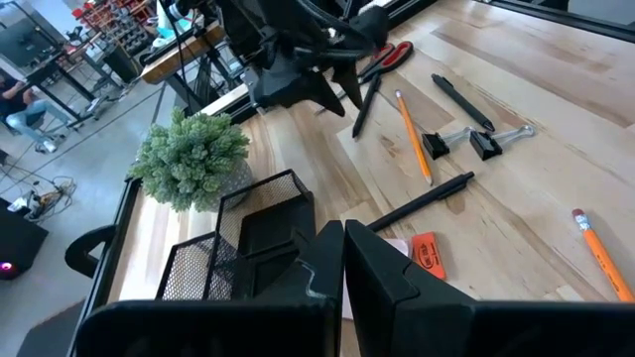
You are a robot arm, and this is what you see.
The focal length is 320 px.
- lateral correction for the black pen at (440, 79): 153 mm right
- estimated depth of the binder clip at (486, 143): 329 mm
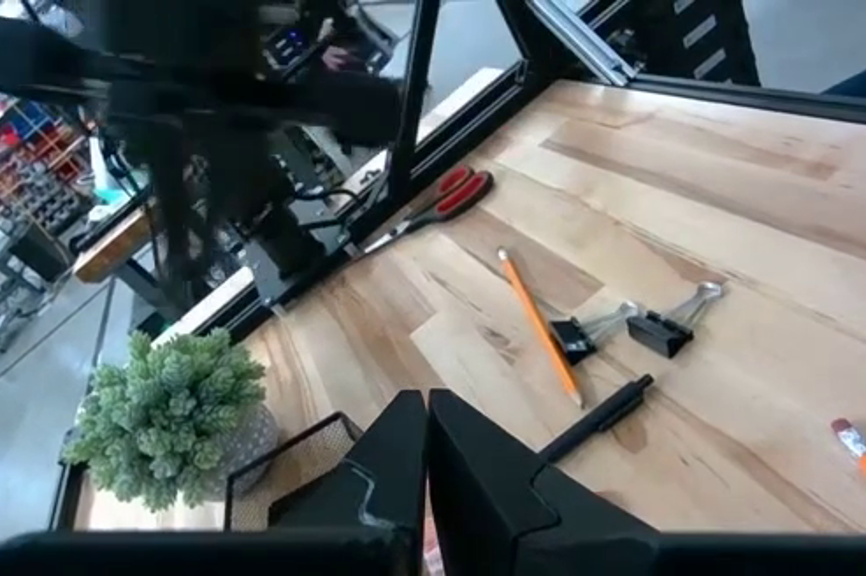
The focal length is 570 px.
- lateral correction for the binder clip at (580, 336): 120 mm right
- estimated depth of the binder clip at (580, 336): 377 mm
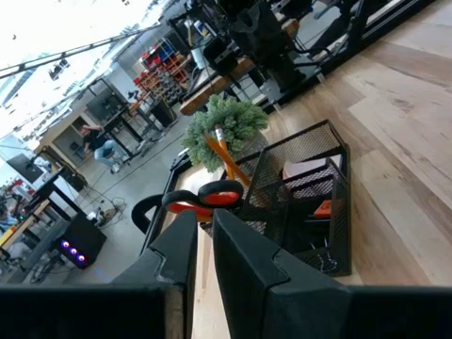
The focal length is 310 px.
- lateral correction for the scissors: 22 mm right
- estimated depth of the scissors: 256 mm
